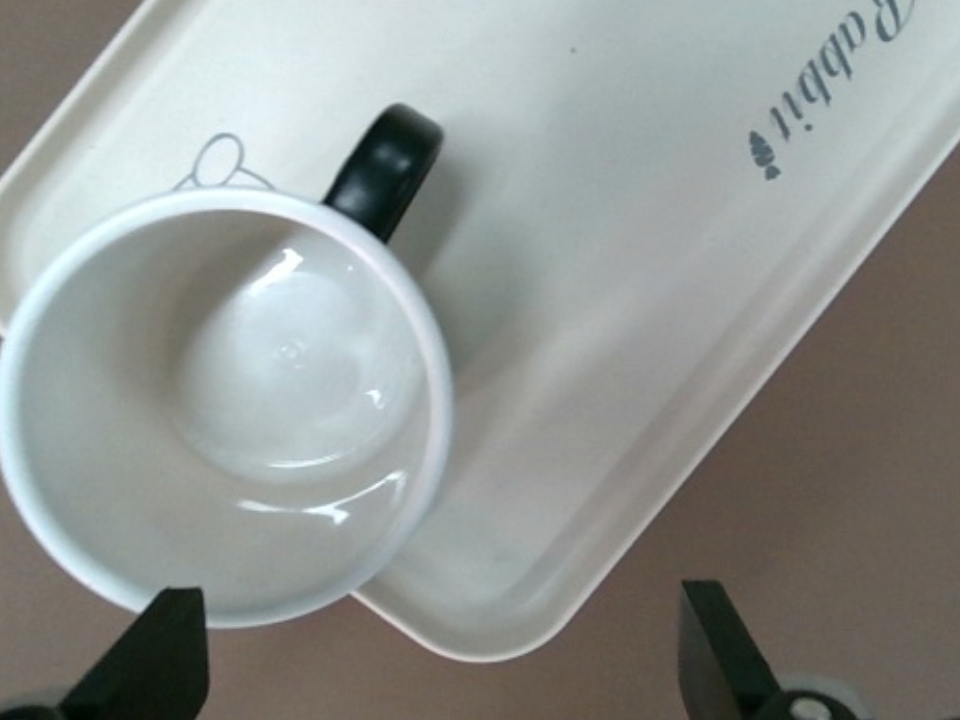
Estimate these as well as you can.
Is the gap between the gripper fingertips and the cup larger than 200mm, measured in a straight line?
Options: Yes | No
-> No
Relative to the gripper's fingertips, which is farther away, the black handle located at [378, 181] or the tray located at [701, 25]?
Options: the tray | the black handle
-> the tray
